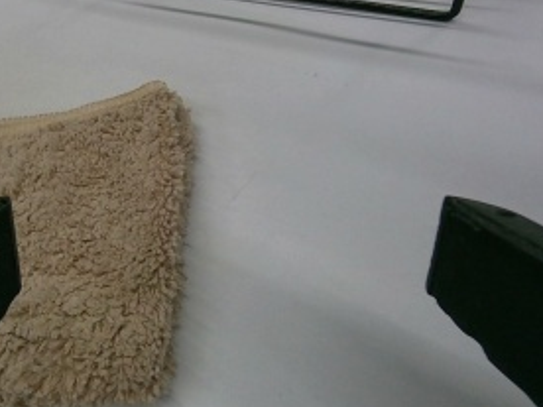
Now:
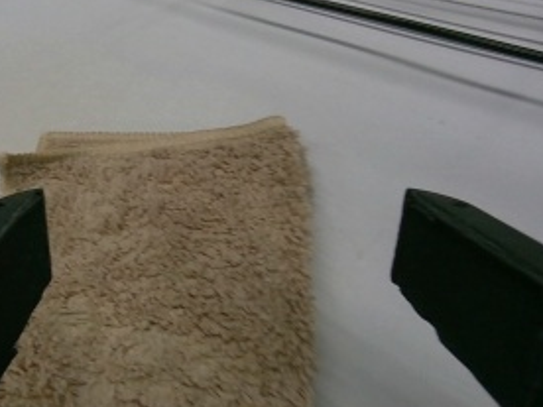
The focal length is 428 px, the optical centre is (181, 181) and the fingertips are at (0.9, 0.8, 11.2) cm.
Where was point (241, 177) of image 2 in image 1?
[125, 137]
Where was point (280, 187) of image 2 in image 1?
[156, 141]
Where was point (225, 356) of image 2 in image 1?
[94, 287]
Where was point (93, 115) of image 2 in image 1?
[11, 106]
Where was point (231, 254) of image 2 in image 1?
[110, 203]
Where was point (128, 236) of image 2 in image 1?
[23, 200]
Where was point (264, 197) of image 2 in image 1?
[144, 152]
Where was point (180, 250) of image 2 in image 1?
[66, 205]
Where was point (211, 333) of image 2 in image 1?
[84, 269]
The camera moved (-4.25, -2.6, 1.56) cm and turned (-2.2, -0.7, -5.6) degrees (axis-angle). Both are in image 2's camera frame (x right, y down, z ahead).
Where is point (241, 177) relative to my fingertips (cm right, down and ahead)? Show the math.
Match in image 1: (125, 137)
Lens distortion: small
Without the rotation = (125, 137) rotated by (2.2, 0.7, 5.6) degrees = (135, 115)
Shift in x = 135 - 241 = -106 px
Pixels from centre = 135 - 181 = -46 px
Depth = (focal length * move right - pixels from centre * move ahead) / shift = (428 * (-4.25) - (-46) * 1.56) / (-106) = (-1819 - (-71.76)) / (-106) = -1747.24 / (-106) = 16.5 cm
Right of the camera = (x - centre x) * depth / focal length = (241 - 181) * 16.5 / 428 = 2.3 cm
Down from the camera = (y - centre y) * depth / focal length = (177 - 181) * 16.5 / 428 = -0.2 cm
From the fingertips = (right, down, depth) - fingertips = (2.3, -0.2, 16.5) - (0.9, 0.8, 11.2) = (1.4, -1.0, 5.3) cm
Between the fingers? no
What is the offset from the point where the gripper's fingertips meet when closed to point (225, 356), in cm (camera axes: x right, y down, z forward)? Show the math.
Match in image 1: (94, 287)
Lens distortion: small
Without the rotation = (94, 287) rotated by (2.2, 0.7, 5.6) degrees = (91, 261)
Shift in x = 91 - 225 = -134 px
Pixels from centre = 91 - 181 = -90 px
Depth = (focal length * move right - pixels from centre * move ahead) / shift = (428 * (-4.25) - (-90) * 1.56) / (-134) = (-1819 - (-140.4)) / (-134) = -1678.6 / (-134) = 12.5 cm
Right of the camera = (x - centre x) * depth / focal length = (225 - 181) * 12.5 / 428 = 1.3 cm
Down from the camera = (y - centre y) * depth / focal length = (356 - 181) * 12.5 / 428 = 5.1 cm
From the fingertips = (right, down, depth) - fingertips = (1.3, 5.1, 12.5) - (0.9, 0.8, 11.2) = (0.4, 4.3, 1.3) cm
Between the fingers? no
